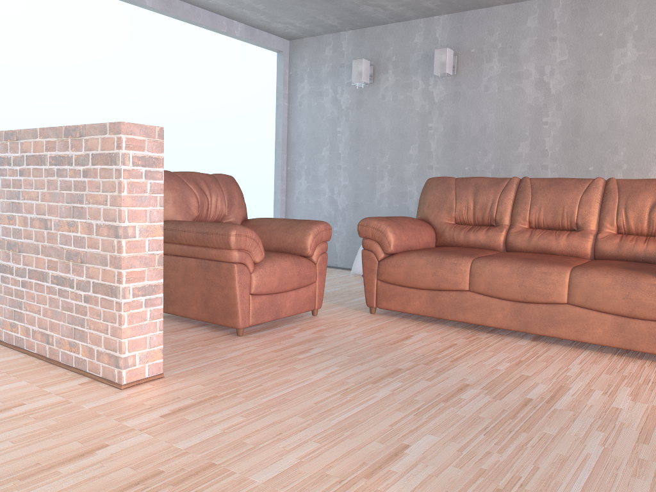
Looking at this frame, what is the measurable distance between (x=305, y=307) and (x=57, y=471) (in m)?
2.09

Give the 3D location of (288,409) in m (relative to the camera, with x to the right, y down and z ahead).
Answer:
(-0.15, 0.61, 2.12)

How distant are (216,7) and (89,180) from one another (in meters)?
3.48

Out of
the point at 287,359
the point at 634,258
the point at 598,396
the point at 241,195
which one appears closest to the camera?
the point at 598,396

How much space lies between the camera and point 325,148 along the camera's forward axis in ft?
20.0

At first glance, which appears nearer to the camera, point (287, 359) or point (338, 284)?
point (287, 359)

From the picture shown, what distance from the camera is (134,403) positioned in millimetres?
2133

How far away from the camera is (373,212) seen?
579 centimetres

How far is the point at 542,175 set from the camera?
15.8 feet

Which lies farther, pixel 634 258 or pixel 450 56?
pixel 450 56

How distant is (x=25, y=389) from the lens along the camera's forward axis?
2.24 metres

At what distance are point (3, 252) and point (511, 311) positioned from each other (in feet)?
8.89

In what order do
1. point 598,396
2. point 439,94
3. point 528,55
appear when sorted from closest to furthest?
point 598,396 < point 528,55 < point 439,94

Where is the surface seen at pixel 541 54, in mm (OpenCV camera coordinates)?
(1786, -1599, 4749)

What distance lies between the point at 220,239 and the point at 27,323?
0.99 metres

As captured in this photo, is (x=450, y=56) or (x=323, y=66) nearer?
(x=450, y=56)

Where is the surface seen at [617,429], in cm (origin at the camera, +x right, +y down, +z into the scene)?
(104, 66, 203)

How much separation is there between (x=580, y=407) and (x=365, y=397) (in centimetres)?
84

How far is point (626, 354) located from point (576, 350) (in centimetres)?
25

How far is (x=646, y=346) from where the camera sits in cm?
288

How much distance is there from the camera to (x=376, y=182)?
575cm

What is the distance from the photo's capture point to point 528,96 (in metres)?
4.83

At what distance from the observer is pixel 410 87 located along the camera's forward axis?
5466mm
